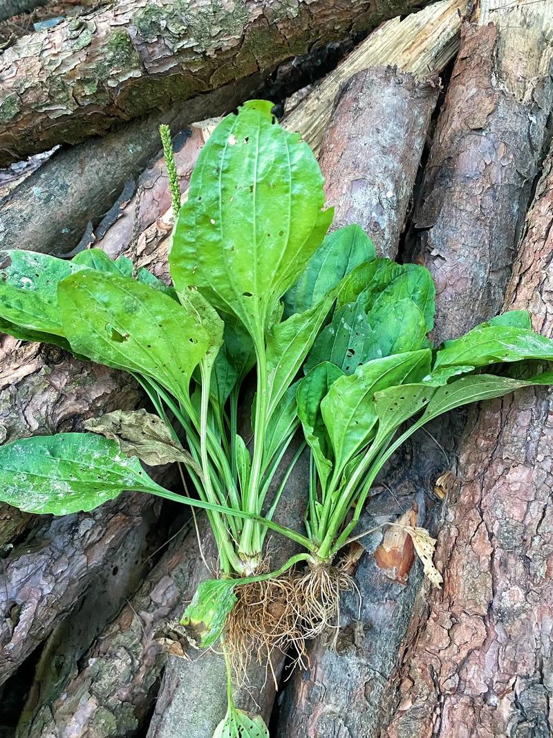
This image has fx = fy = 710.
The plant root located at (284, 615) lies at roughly 52.4 cm from the camera.
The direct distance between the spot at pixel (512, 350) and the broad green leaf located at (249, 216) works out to 19.1 cm.
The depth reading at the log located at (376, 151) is 67.2 cm.
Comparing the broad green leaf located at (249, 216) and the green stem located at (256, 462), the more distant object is the green stem.
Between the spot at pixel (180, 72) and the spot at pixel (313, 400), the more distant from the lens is the spot at pixel (180, 72).
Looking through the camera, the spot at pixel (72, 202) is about 76.2 cm away.
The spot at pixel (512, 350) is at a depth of 46.5 cm.
